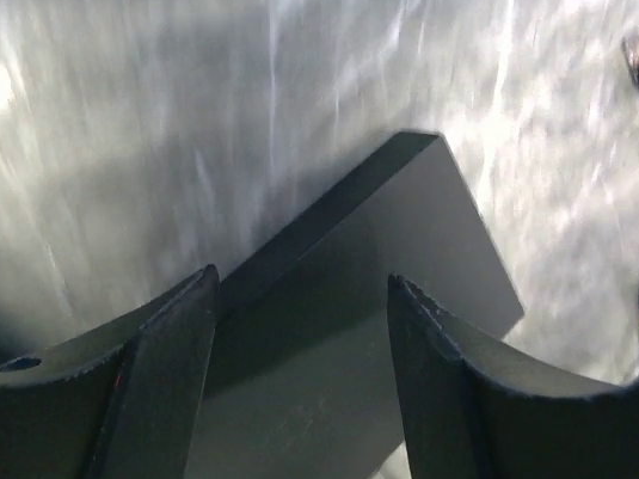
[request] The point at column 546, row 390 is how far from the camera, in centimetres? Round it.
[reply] 6 centimetres
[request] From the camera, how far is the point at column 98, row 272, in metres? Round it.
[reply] 0.15 metres
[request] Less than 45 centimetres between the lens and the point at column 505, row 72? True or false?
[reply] true
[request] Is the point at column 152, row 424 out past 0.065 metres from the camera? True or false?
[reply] true
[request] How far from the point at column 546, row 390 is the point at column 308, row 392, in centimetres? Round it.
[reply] 11 centimetres
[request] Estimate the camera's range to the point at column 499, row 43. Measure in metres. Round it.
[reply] 0.20 metres
